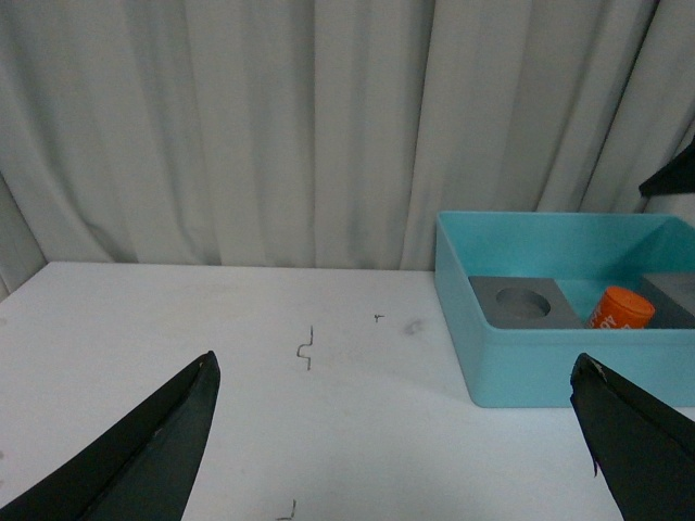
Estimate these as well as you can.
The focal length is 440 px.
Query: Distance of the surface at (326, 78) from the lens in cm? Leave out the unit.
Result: 46.3
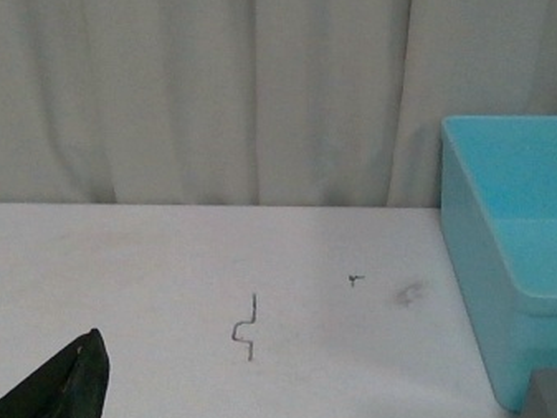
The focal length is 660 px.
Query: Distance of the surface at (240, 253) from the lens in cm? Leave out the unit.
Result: 55.9
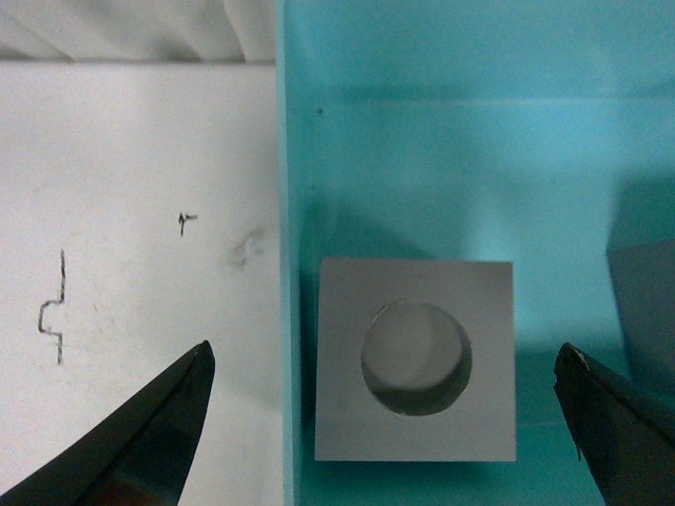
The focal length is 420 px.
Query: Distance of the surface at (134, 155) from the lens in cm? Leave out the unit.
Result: 27.9
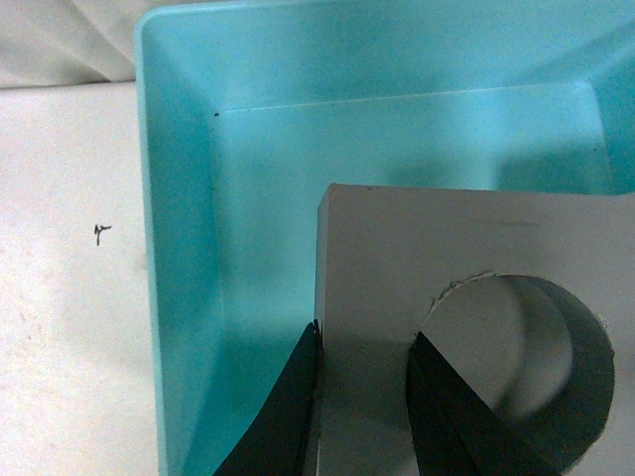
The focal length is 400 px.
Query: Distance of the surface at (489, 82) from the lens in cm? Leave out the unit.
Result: 28.6
